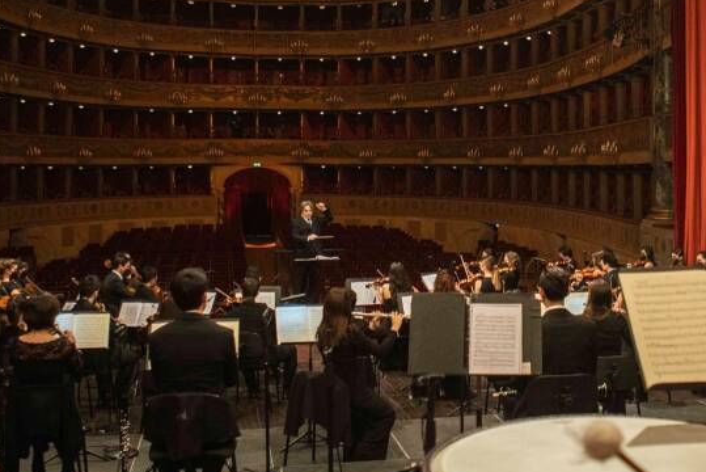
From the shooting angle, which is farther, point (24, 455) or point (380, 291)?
point (380, 291)

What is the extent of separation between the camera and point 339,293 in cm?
660

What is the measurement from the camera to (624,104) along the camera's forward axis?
1848 centimetres

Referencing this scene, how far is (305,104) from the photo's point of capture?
29226 millimetres

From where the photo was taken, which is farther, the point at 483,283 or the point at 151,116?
the point at 151,116

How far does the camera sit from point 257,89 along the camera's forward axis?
1156 inches

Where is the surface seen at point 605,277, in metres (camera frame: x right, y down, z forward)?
(2.85, 0.48, 9.47)

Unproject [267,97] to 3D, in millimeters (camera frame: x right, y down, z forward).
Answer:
(-2836, -4692, 29392)

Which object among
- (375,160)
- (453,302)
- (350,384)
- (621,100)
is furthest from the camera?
(375,160)

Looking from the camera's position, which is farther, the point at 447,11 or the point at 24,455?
the point at 447,11

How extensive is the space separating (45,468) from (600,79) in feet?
48.5

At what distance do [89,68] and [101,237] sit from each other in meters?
5.38

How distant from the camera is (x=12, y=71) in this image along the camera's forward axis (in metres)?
23.6

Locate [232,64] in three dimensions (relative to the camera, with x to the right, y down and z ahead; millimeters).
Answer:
(-4141, -5968, 30313)

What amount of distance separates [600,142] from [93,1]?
56.6ft

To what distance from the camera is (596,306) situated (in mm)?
7078

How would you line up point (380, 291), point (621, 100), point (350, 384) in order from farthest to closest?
point (621, 100), point (380, 291), point (350, 384)

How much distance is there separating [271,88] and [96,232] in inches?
287

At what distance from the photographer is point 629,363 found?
265 inches

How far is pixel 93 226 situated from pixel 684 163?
19382mm

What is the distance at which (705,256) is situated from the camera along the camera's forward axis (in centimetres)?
952

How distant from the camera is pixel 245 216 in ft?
98.1

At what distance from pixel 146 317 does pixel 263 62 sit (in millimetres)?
22485
